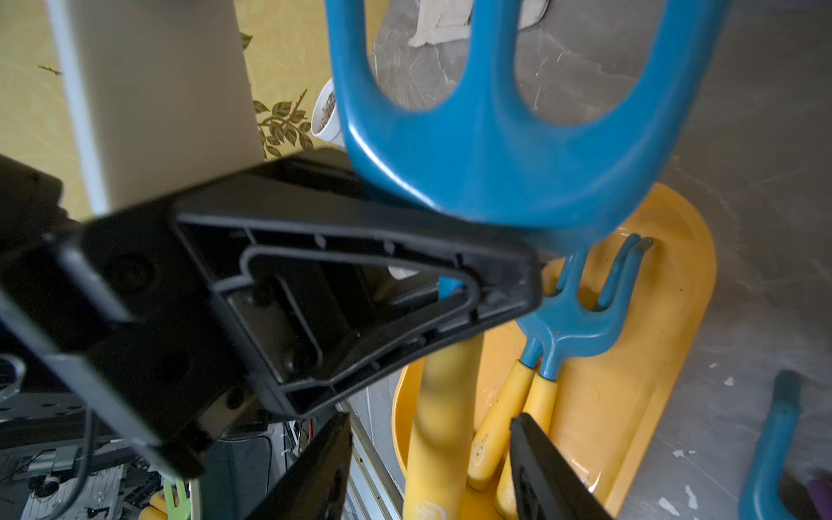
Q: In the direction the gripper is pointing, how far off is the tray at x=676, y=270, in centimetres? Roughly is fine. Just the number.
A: 11
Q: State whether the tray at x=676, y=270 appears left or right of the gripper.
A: right
